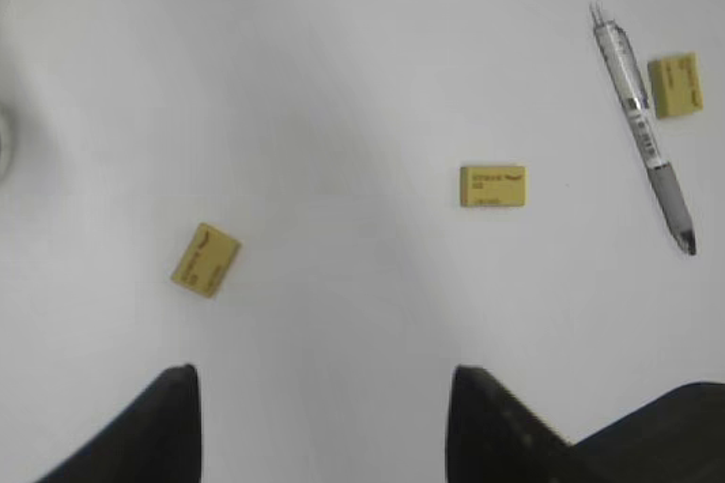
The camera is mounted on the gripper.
Is the yellow eraser seen at (204, 265) sitting left or right of the fingertips? Left.
Along the line the hand is pointing, how far ahead of the fingertips does the yellow eraser seen at (204, 265) lie? Roughly 20.1 cm.
